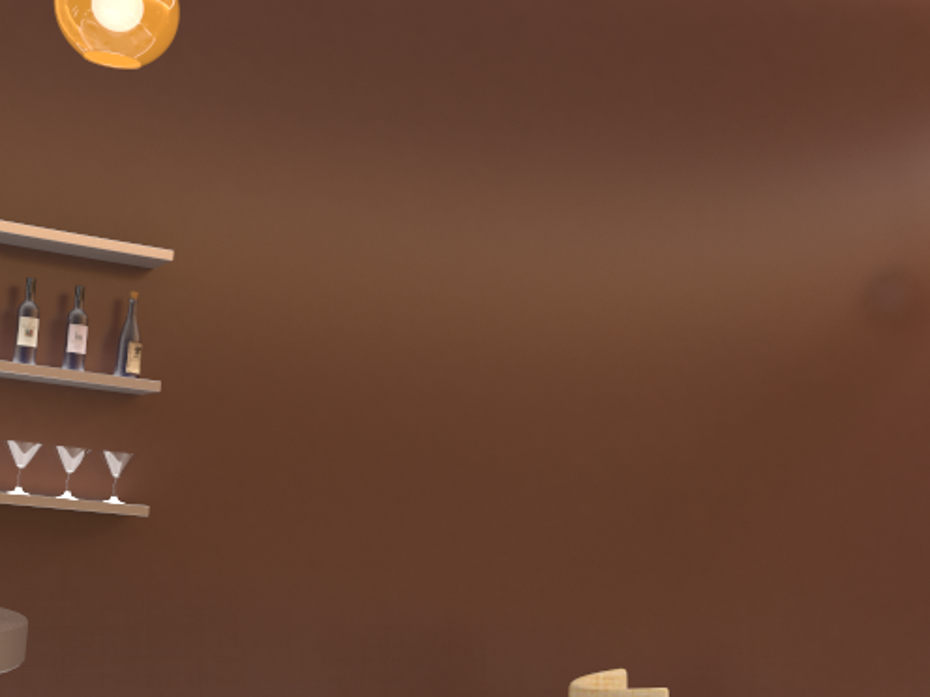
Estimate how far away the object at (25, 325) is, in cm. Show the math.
Endpoints: (31, 276), (21, 363)
True span ≈ 29.0 cm
Span in the image = √((31 - 21)² + (363 - 276)²) = 88 px
Focal length ≈ 1660 px
Depth = focal length · true span / span in the image = 1660 · 29.0 / 88 = 547.0 cm
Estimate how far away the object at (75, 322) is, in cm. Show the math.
Endpoints: (81, 285), (72, 370)
True span ≈ 28.6 cm
Span in the image = √((81 - 72)² + (370 - 285)²) = 85 px
Depth = focal length · true span / span in the image = 1660 · 28.6 / 85 = 558.5 cm
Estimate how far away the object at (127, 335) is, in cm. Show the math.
Endpoints: (134, 292), (127, 377)
True span ≈ 29.1 cm
Span in the image = √((134 - 127)² + (377 - 292)²) = 85 px
Depth = focal length · true span / span in the image = 1660 · 29.1 / 85 = 568.3 cm
